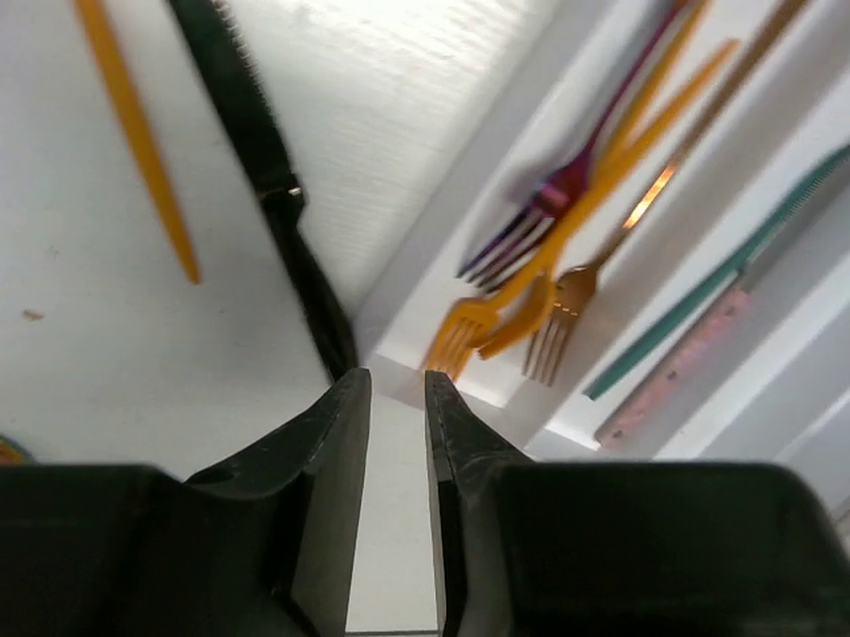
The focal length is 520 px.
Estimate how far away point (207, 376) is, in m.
0.235
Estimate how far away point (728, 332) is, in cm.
28.3
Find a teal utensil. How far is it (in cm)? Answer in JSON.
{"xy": [806, 186], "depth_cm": 26.0}
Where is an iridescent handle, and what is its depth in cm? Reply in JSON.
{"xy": [651, 394], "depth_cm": 29.7}
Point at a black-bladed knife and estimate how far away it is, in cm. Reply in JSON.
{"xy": [217, 47], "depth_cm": 17.3}
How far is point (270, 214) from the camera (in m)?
0.204
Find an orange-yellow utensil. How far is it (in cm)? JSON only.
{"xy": [125, 112], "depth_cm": 17.6}
